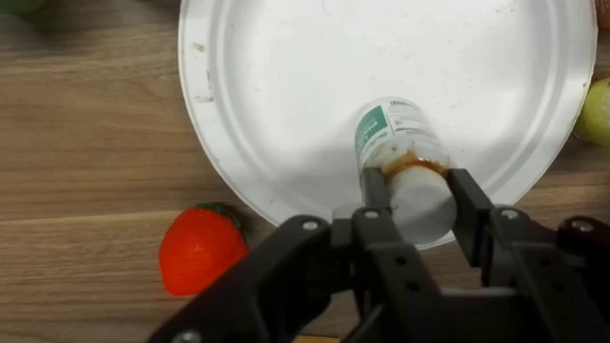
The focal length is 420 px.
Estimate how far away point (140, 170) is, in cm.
24.1
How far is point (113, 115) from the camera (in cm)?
23.3
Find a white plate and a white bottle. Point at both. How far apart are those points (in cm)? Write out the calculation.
White plate: at (385, 34), depth: about 23.3 cm
White bottle: at (402, 139), depth: about 18.2 cm
Difference across the image: about 5.8 cm
Depth difference = 23.3 - 18.2 = 5.1 cm
Straight-line distance = sqrt(difference across the image^2 + depth difference^2) = sqrt(5.8^2 + 5.1^2) = 7.7 cm
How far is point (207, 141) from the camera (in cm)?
22.0
